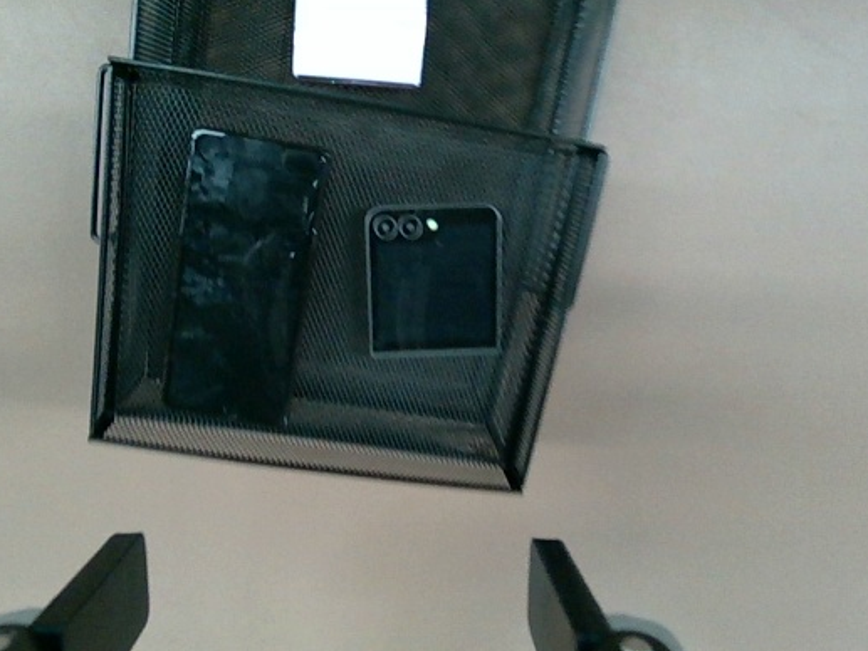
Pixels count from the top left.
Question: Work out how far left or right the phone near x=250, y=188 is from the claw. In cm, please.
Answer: Probably 5.9 cm left.

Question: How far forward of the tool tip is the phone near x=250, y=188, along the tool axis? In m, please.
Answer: 0.190 m forward.

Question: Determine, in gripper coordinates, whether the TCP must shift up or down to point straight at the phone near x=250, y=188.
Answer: Shift up.

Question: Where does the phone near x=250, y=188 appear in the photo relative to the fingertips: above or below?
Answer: In the photo, the phone near x=250, y=188 is above the fingertips.

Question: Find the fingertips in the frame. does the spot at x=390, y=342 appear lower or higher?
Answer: The spot at x=390, y=342 is higher in the frame.

